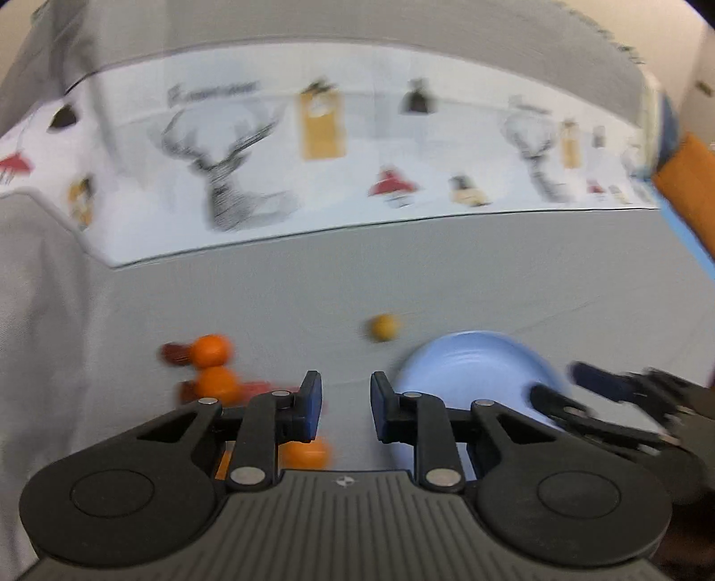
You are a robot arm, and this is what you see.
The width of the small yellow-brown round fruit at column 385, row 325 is 3 cm.
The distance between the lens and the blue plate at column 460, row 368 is 33 cm.
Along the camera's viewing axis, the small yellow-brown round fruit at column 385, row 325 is 35 cm out.
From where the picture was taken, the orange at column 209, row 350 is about 28 cm away.
